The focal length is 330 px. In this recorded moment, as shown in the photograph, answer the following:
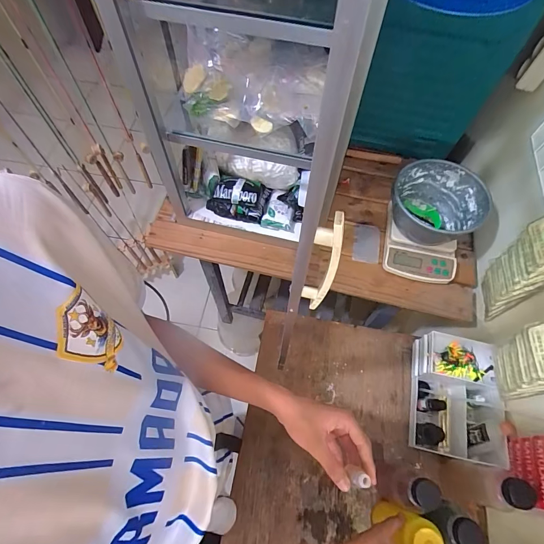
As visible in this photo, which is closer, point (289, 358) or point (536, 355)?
point (536, 355)

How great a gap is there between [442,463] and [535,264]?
43.3 centimetres

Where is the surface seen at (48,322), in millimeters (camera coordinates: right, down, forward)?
(-161, 36, 236)

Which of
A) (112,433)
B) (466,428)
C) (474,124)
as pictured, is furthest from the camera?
(474,124)

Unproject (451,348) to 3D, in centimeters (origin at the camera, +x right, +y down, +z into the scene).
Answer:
(37.4, 15.8, 68.4)

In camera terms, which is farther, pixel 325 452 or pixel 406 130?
pixel 406 130

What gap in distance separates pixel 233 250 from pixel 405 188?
0.431 m

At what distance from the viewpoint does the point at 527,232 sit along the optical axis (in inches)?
22.04

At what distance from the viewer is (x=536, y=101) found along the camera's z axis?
2.206 feet

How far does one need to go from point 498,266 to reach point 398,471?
1.424 feet

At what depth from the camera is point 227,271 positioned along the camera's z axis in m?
1.409

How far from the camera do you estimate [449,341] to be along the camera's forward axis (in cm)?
68.6

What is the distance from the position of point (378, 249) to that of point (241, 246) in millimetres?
329

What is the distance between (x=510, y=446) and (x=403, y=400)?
19.6 centimetres

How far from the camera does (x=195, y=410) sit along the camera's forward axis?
0.416 meters

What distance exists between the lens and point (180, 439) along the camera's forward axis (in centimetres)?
38.6

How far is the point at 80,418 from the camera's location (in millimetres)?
254

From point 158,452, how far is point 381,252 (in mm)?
632

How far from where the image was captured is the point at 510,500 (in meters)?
0.491

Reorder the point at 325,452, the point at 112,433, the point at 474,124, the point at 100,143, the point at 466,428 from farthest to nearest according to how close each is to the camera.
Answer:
the point at 100,143 > the point at 474,124 > the point at 466,428 > the point at 325,452 > the point at 112,433

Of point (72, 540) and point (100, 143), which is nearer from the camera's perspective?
point (72, 540)

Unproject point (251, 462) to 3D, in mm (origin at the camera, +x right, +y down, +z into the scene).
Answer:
(-42, 385, 664)

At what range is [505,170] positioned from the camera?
74.6 centimetres
